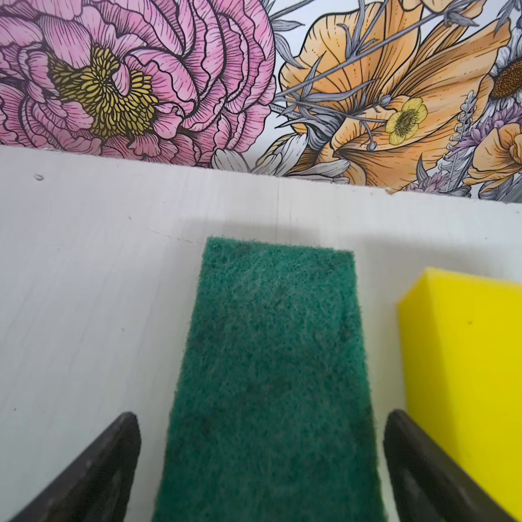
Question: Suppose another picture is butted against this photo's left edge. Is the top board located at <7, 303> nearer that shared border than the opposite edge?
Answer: yes

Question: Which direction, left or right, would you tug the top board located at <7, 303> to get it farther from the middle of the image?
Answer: left

